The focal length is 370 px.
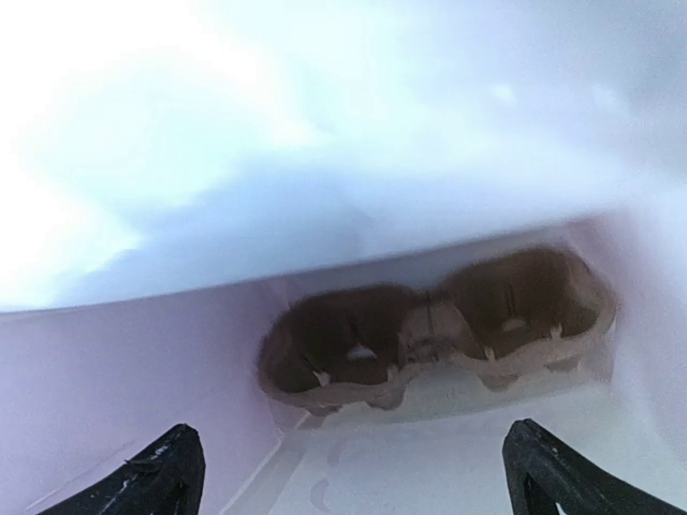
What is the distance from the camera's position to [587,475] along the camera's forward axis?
0.057 metres

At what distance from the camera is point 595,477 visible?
5.5cm

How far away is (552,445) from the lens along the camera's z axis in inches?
2.82

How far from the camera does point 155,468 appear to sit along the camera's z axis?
0.066 m

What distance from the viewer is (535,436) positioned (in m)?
0.078

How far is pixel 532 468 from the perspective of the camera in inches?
2.95

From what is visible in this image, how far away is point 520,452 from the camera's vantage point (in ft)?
0.272

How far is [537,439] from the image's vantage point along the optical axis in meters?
0.076
